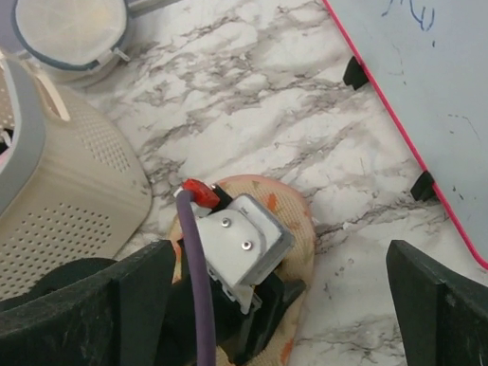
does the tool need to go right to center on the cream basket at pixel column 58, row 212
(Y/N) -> N
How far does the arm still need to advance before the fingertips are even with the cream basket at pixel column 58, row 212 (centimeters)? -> 18.2 centimeters.
